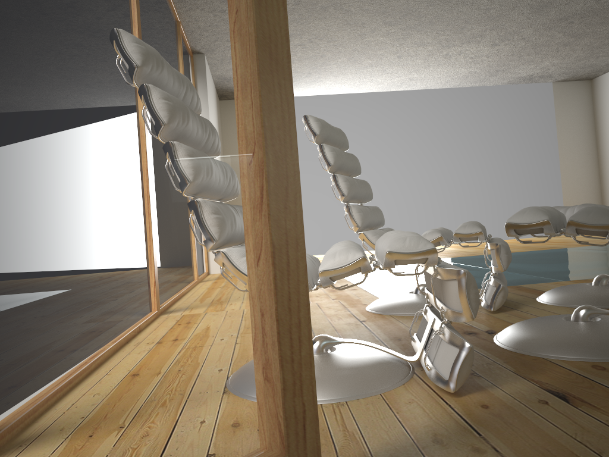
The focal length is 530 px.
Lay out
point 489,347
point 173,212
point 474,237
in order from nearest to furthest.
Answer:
point 173,212 → point 489,347 → point 474,237

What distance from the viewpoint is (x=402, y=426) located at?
1.10 metres

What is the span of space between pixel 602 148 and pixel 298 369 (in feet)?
29.4

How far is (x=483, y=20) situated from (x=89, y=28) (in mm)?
5644

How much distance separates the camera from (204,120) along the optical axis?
28.8 inches

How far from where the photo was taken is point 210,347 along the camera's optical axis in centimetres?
71

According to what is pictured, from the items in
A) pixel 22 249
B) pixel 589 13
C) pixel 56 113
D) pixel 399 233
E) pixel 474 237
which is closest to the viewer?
pixel 22 249

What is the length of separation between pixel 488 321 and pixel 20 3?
6.48ft

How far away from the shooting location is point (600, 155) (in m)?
8.39

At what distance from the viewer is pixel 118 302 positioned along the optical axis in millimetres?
613

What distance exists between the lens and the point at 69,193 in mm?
579

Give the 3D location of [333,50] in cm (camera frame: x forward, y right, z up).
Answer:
(612, 34, 188)

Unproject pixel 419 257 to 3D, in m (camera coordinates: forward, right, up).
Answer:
(1.26, 0.27, -0.11)

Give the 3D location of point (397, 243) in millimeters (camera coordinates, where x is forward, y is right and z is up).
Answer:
(1275, 225, -75)

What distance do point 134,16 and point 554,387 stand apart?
1.21 m

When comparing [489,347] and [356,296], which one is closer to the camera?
[489,347]

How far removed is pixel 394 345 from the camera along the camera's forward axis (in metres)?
1.82

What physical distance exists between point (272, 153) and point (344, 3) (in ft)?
14.6

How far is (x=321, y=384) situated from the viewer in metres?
1.32

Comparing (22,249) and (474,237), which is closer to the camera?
(22,249)

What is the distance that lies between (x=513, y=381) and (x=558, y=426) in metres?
0.30

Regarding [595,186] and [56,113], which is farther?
[595,186]

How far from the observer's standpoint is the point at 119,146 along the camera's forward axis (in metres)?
0.63
